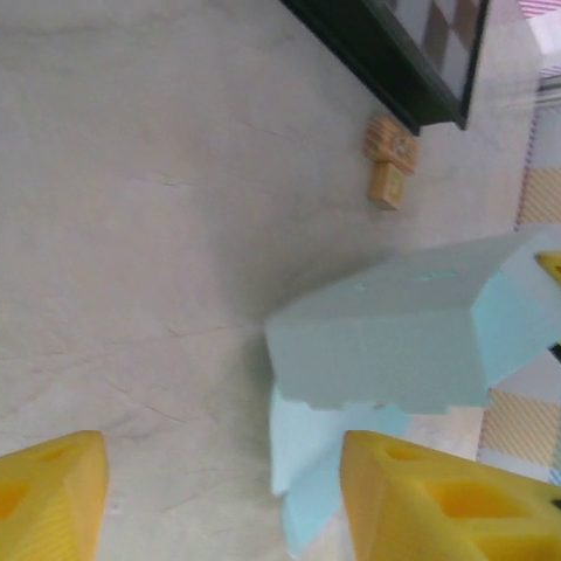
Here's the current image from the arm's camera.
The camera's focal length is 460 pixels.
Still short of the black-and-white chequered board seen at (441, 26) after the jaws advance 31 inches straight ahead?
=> no
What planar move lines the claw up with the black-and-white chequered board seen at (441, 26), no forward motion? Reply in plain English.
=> Pointing the fingers straight at the black-and-white chequered board seen at (441, 26) calls for a shift of 6.5 inches right and 3.7 inches up.
